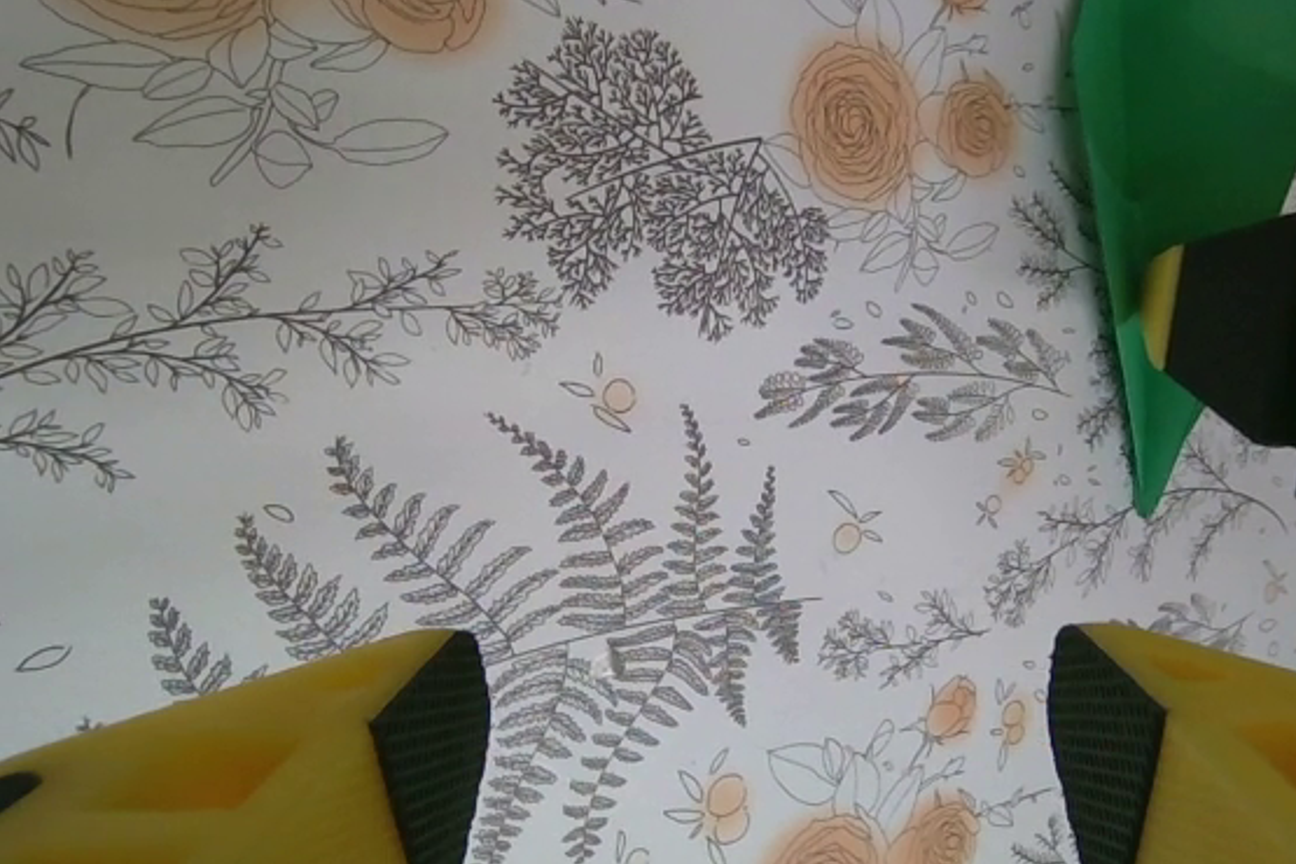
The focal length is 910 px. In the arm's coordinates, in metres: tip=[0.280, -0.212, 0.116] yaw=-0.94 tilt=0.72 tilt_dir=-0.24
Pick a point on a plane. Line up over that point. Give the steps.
Plane: at (1210, 29)
Going straight down, the gripper lands at: (476, 504)
Gap right in the image ≈ 0.210 m
Gap up in the image ≈ 0.119 m
Image right, in the arm's axes = (cos(yaw), sin(yaw)) = (cos(-0.94), sin(-0.94)) = (0.590, -0.808)
Image up, in the arm's axes = (-sin(yaw), cos(yaw)) = (0.808, 0.590)
Move = gap right * image right + gap up * image up = 0.210 * (0.590, -0.808) + 0.119 * (0.808, 0.590) = (0.220, -0.099) m
Goal = tip + move = (0.280, -0.212) + (0.220, -0.099) = (0.500, -0.311) m
Length of the move = sqrt(0.220^2 + (-0.099)^2) = 0.241 m
Lined up already (within 0.02 m)? 0.241 >= 0.02, so no
